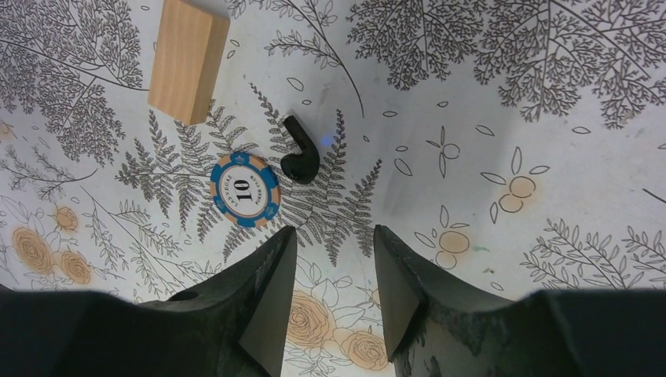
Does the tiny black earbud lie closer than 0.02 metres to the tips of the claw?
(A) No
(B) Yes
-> (A) No
